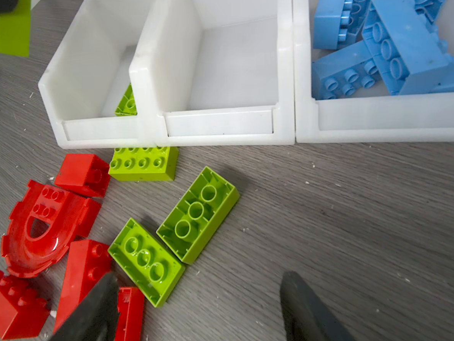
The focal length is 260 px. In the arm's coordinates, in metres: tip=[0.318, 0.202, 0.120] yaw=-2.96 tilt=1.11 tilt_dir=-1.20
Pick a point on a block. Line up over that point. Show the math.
Block: at (205, 204)
Where the gripper would land: (254, 304)
Offset right in the image ≈ -0.027 m
Offset up in the image ≈ 0.063 m
Image right, in the arm's axes = (cos(yaw), sin(yaw)) = (cos(-2.96), sin(-2.96)) = (-0.984, -0.181)
Image up, in the arm's axes = (-sin(yaw), cos(yaw)) = (0.181, -0.984)
Move = offset right * image right + offset up * image up = -0.027 * (-0.984, -0.181) + 0.063 * (0.181, -0.984) = (0.038, -0.057) m
Target = tip + move = (0.318, 0.202) + (0.038, -0.057) = (0.356, 0.145) m
Length of the move = sqrt(0.038^2 + (-0.057)^2) = 0.069 m
Lined up to begin with (within 0.02 m)? 0.069 >= 0.02, so no
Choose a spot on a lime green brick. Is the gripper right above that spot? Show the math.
Lime green brick: at (139, 164)
Where the gripper would land: (254, 304)
Offset right in the image ≈ -0.090 m
Offset up in the image ≈ 0.104 m
Image right, in the arm's axes = (cos(yaw), sin(yaw)) = (cos(-2.96), sin(-2.96)) = (-0.984, -0.181)
Image up, in the arm's axes = (-sin(yaw), cos(yaw)) = (0.181, -0.984)
Move = offset right * image right + offset up * image up = -0.090 * (-0.984, -0.181) + 0.104 * (0.181, -0.984) = (0.107, -0.086) m
Target = tip + move = (0.318, 0.202) + (0.107, -0.086) = (0.425, 0.116) m
Length of the move = sqrt(0.107^2 + (-0.086)^2) = 0.137 m
Lined up (within 0.02 m)? 0.137 >= 0.02, so no
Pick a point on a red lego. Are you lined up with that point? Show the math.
Red lego: at (8, 303)
Where the gripper would land: (254, 304)
Offset right in the image ≈ -0.191 m
Offset up in the image ≈ 0.003 m
Image right, in the arm's axes = (cos(yaw), sin(yaw)) = (cos(-2.96), sin(-2.96)) = (-0.984, -0.181)
Image up, in the arm's axes = (-sin(yaw), cos(yaw)) = (0.181, -0.984)
Move = offset right * image right + offset up * image up = -0.191 * (-0.984, -0.181) + 0.003 * (0.181, -0.984) = (0.188, 0.032) m
Target = tip + move = (0.318, 0.202) + (0.188, 0.032) = (0.506, 0.234) m
Length of the move = sqrt(0.188^2 + 0.032^2) = 0.191 m
Lined up (within 0.02 m)? 0.191 >= 0.02, so no
